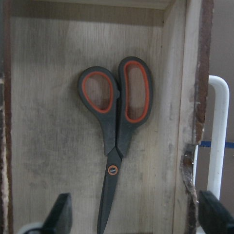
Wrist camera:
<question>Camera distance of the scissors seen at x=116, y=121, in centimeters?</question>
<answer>23.7 cm</answer>
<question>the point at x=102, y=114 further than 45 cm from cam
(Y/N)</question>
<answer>N</answer>
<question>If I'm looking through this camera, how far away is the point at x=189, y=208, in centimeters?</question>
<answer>18.8 cm</answer>
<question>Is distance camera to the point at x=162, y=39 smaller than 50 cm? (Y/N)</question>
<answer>Y</answer>
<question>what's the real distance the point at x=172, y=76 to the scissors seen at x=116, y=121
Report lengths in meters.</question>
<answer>0.072 m</answer>
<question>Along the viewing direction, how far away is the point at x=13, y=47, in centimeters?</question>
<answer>22.8 cm</answer>
